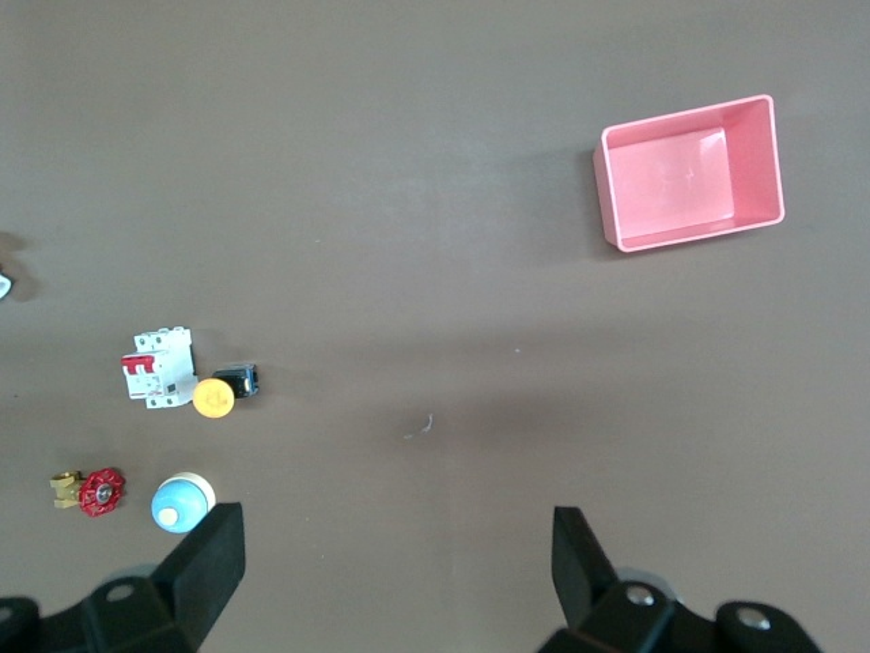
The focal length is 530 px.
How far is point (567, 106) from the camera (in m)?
0.513
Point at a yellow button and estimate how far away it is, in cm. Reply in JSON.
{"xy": [212, 393], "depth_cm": 49.7}
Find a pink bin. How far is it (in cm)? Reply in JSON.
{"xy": [687, 176], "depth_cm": 51.4}
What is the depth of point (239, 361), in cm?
57.3
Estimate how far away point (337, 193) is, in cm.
53.9
